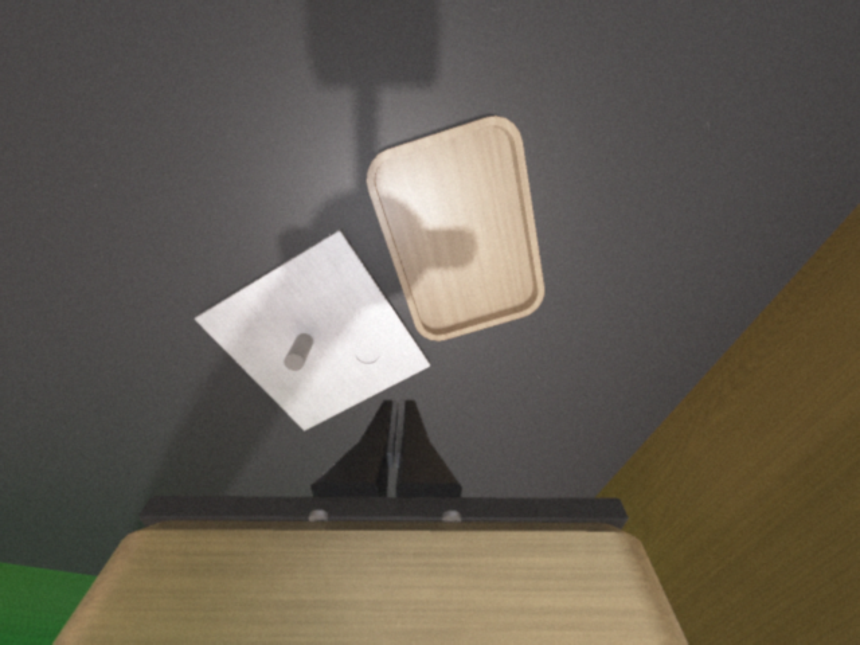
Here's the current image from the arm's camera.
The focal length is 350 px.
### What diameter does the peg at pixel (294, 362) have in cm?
1.5

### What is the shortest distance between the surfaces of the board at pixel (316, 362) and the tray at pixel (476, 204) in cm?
1.0

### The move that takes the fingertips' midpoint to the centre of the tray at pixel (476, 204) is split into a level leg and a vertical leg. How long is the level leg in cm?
5.6

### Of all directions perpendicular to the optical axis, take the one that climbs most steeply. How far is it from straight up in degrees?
64

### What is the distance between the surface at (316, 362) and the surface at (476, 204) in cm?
18.5

